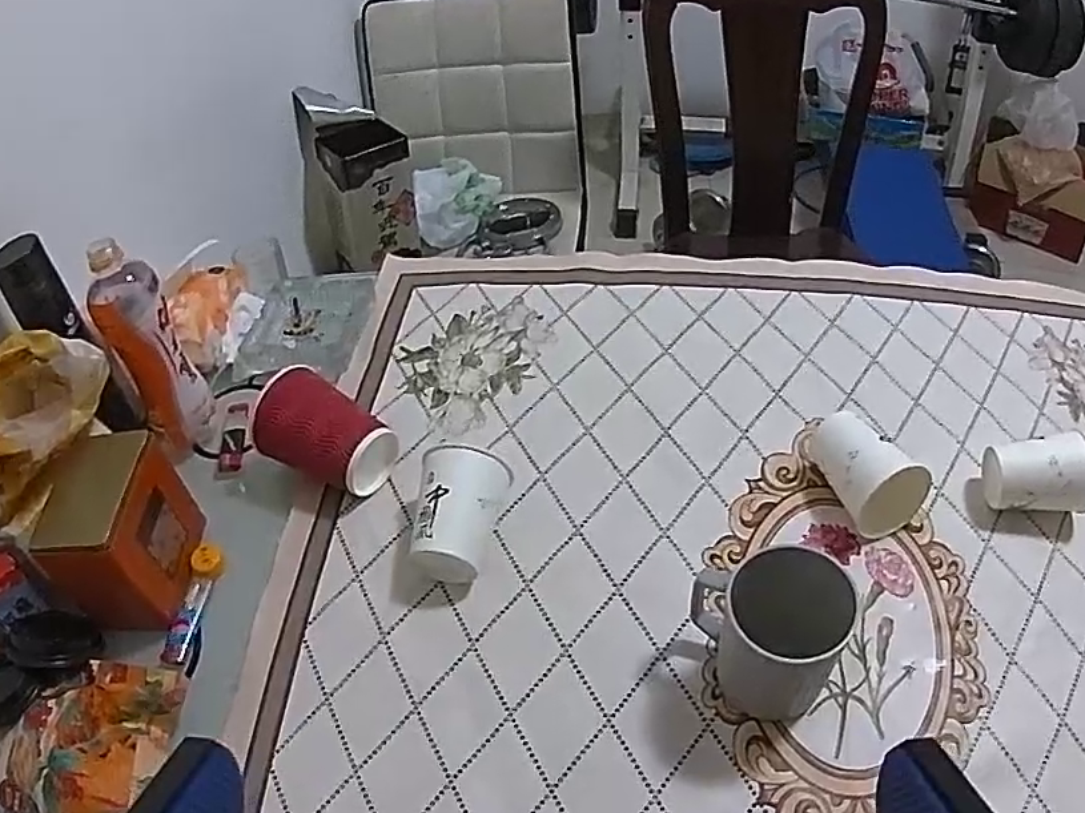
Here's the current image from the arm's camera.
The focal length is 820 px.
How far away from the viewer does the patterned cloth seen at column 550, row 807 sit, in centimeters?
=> 51.3
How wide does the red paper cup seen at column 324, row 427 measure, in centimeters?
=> 7.7
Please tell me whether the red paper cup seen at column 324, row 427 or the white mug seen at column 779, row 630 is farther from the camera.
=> red paper cup
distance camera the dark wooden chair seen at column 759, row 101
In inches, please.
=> 49.3
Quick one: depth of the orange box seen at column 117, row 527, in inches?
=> 21.4
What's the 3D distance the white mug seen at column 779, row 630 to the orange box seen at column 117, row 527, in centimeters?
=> 46.7
